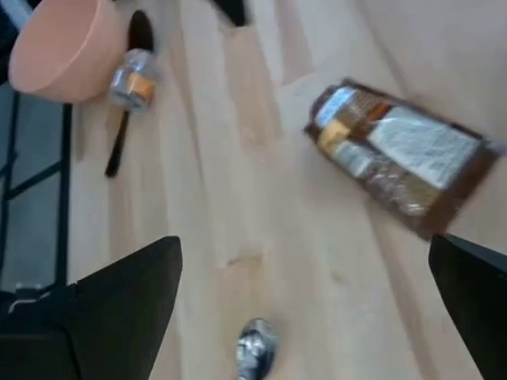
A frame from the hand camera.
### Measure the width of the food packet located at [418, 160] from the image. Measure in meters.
Roughly 0.072 m.

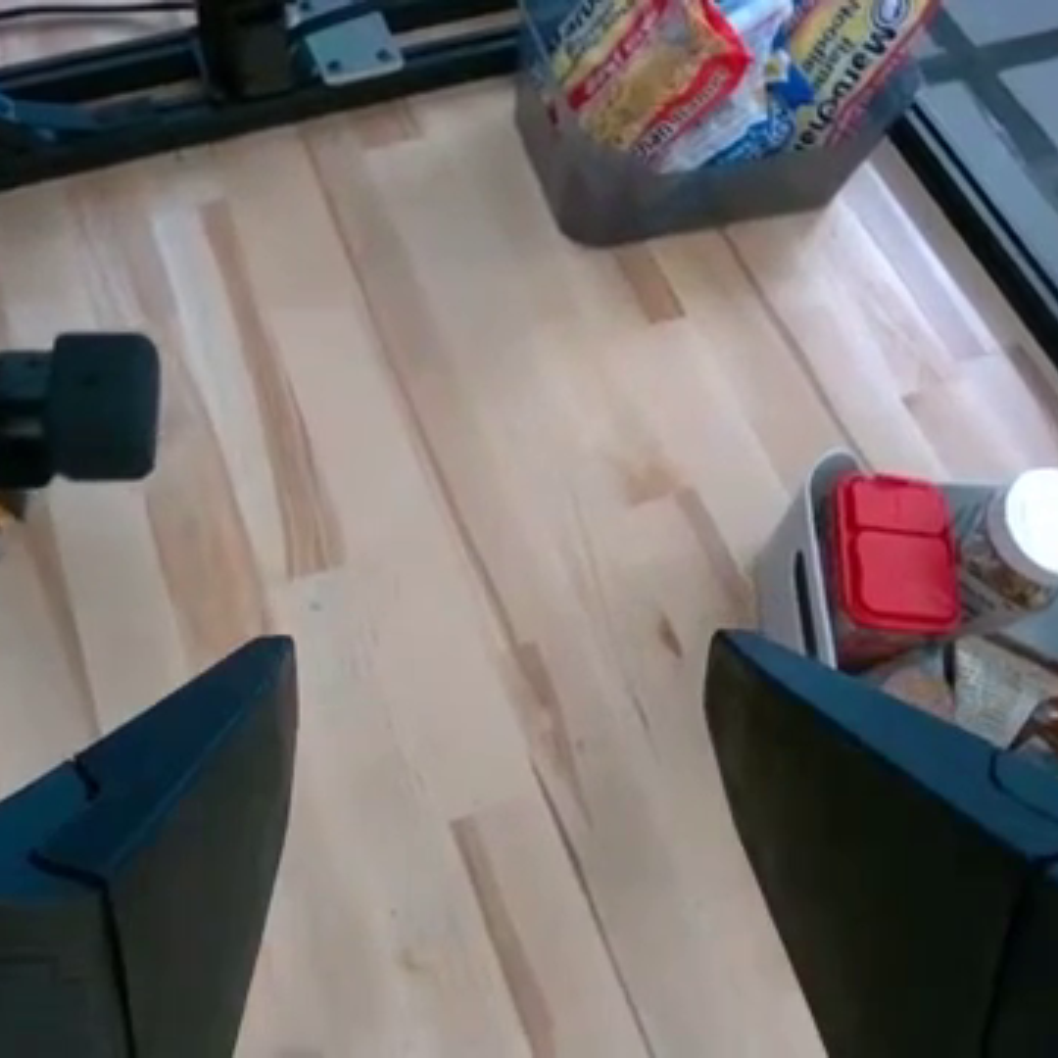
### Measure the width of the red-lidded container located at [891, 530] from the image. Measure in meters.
Roughly 0.051 m.

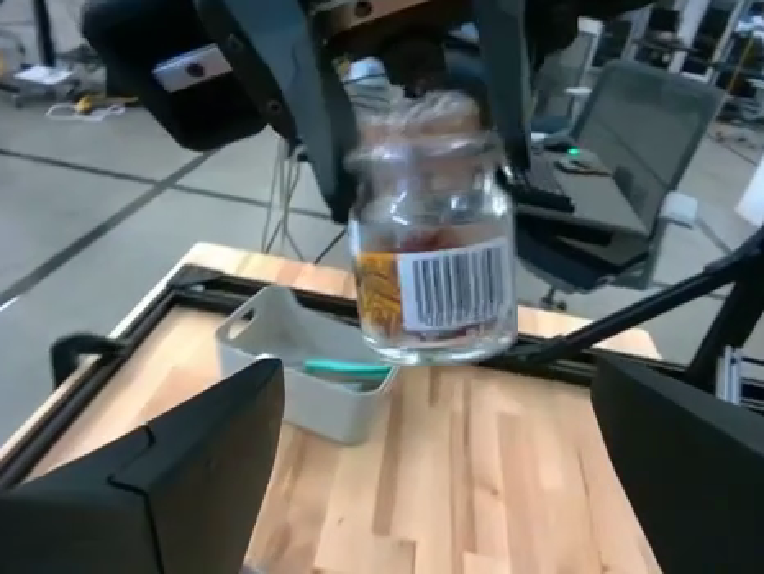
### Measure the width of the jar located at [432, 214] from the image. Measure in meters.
Roughly 0.037 m.

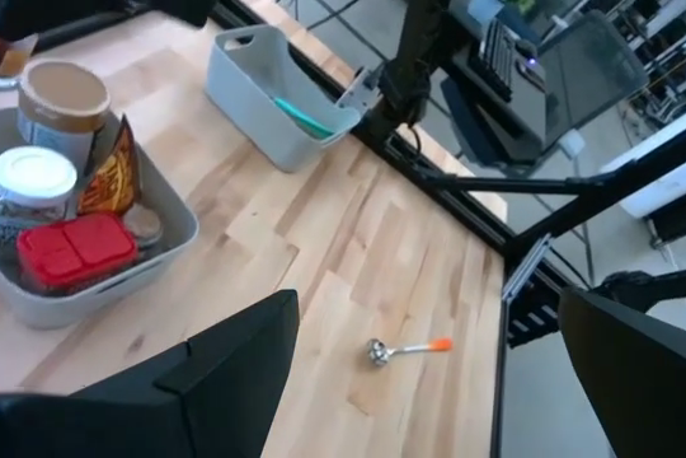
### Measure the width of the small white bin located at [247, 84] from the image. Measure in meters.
Roughly 0.209 m.

